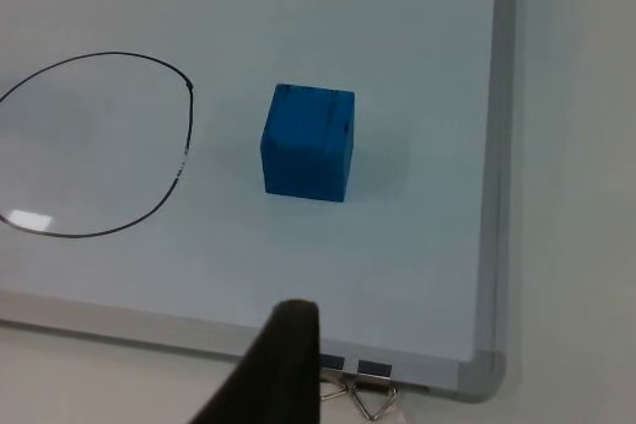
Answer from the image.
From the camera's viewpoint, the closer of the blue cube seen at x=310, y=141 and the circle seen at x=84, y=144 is the blue cube.
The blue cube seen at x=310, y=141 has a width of 5.3 centimetres.
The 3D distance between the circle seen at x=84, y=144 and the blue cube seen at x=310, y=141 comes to 16.7 centimetres.
